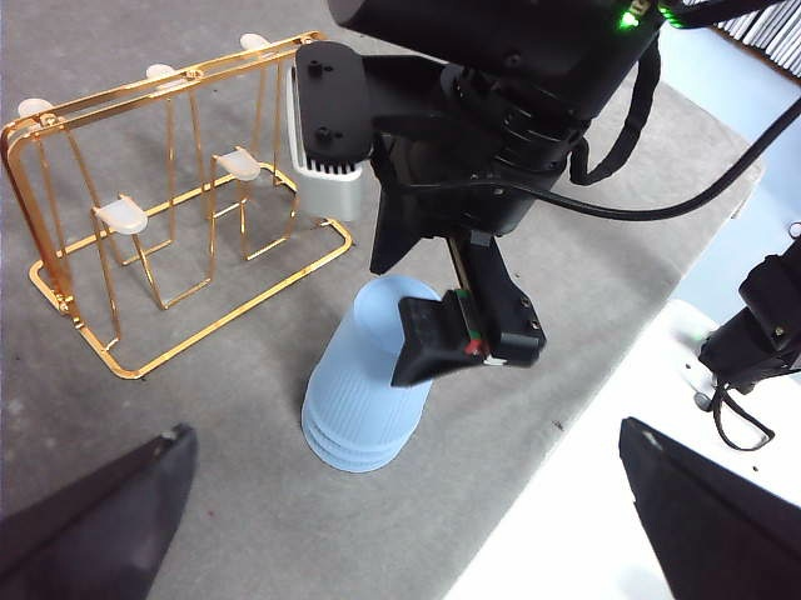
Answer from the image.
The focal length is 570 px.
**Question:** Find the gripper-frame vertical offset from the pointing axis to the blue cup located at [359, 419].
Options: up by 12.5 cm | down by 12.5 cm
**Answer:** down by 12.5 cm

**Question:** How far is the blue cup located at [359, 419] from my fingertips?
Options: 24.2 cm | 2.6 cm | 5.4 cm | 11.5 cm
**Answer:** 24.2 cm

